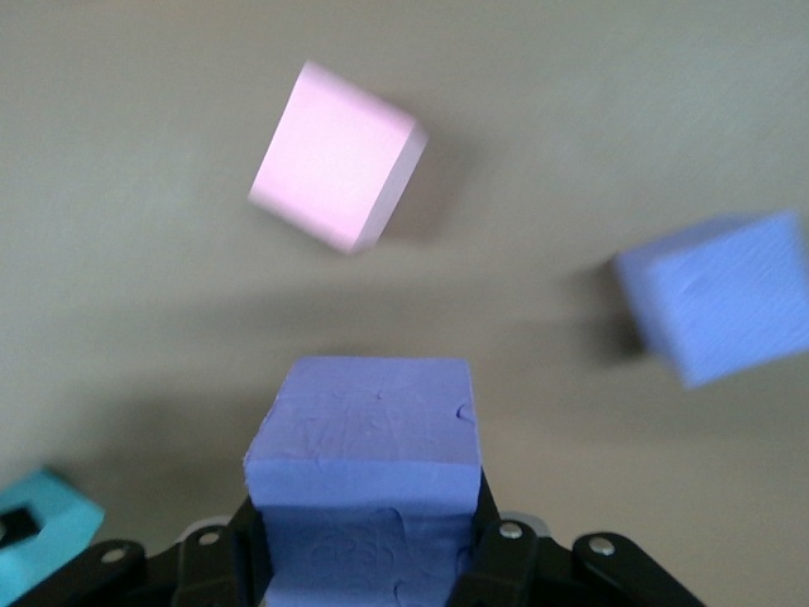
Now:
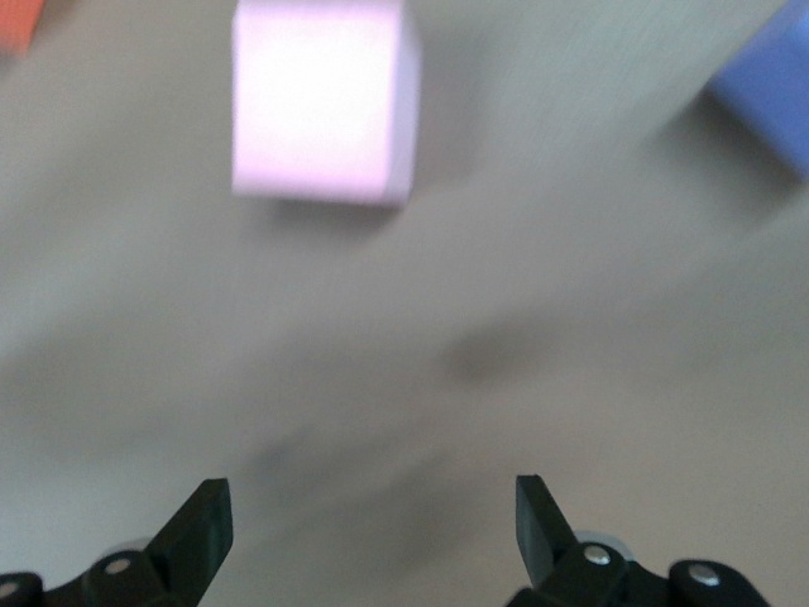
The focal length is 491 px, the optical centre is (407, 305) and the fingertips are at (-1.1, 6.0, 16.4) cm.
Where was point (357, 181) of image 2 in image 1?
[339, 227]
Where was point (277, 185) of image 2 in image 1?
[280, 206]
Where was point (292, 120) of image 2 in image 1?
[309, 167]
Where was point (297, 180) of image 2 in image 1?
[296, 209]
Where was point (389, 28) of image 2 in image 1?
[399, 139]
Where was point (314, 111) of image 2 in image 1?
[327, 168]
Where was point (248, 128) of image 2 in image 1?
[276, 157]
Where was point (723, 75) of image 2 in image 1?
[619, 260]
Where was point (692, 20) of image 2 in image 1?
[619, 210]
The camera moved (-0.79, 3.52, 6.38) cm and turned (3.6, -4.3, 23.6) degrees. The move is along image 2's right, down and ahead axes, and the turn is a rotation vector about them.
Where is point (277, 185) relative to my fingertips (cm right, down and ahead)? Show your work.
Same point in image 1: (280, 206)
Lens distortion: small
Without the rotation = (280, 206) rotated by (-3.6, 4.3, -23.6) degrees = (297, 288)
Shift in y = 288 - 185 = 103 px
Pixels from centre = 288 - 305 = -17 px
Depth = (focal length * move down - pixels from centre * move ahead) / shift = (491 * 3.52 - (-17) * 6.38) / 103 = (1728.32 - (-108.46)) / 103 = 1836.78 / 103 = 17.8 cm
Right of the camera = (x - centre x) * depth / focal length = (277 - 407) * 17.8 / 491 = -4.7 cm
Down from the camera = (y - centre y) * depth / focal length = (185 - 305) * 17.8 / 491 = -4.4 cm
From the fingertips = (right, down, depth) - fingertips = (-4.7, -4.4, 17.8) - (-1.1, 6.0, 16.4) = (-3.6, -10.4, 1.4) cm
If I closed now, would that point be between the fingertips? no
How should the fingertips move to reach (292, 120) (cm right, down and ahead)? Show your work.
Same point in image 1: (309, 167)
Lens distortion: small
Without the rotation = (309, 167) rotated by (-3.6, 4.3, -23.6) degrees = (307, 242)
Shift in y = 242 - 120 = 122 px
Pixels from centre = 242 - 305 = -63 px
Depth = (focal length * move down - pixels from centre * move ahead) / shift = (491 * 3.52 - (-63) * 6.38) / 122 = (1728.32 - (-401.94)) / 122 = 2130.26 / 122 = 17.5 cm
Right of the camera = (x - centre x) * depth / focal length = (292 - 407) * 17.5 / 491 = -4.1 cm
Down from the camera = (y - centre y) * depth / focal length = (120 - 305) * 17.5 / 491 = -6.6 cm
From the fingertips = (right, down, depth) - fingertips = (-4.1, -6.6, 17.5) - (-1.1, 6.0, 16.4) = (-3.0, -12.6, 1.1) cm
If I closed now, would that point be between the fingertips? no
